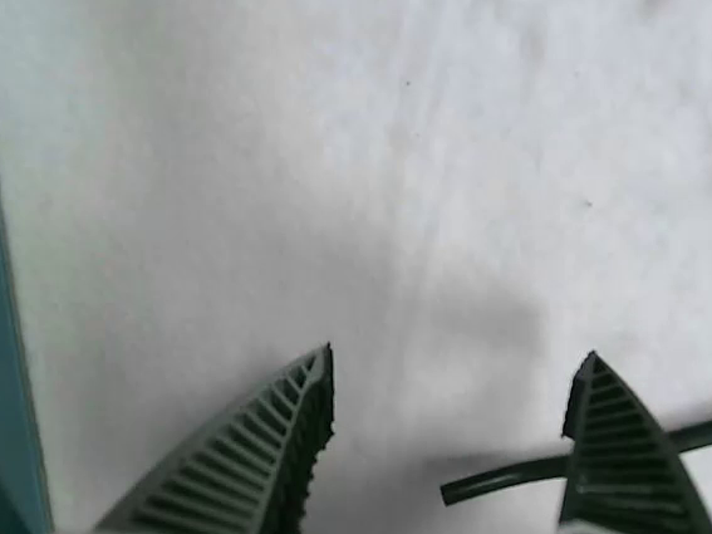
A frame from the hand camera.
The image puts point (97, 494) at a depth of 17.1 cm.
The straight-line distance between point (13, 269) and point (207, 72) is 8.4 cm.
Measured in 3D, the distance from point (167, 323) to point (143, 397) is 2.3 cm.
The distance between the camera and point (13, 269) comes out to 17.0 cm.
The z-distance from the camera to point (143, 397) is 16.3 cm.
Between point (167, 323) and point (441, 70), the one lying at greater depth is point (167, 323).
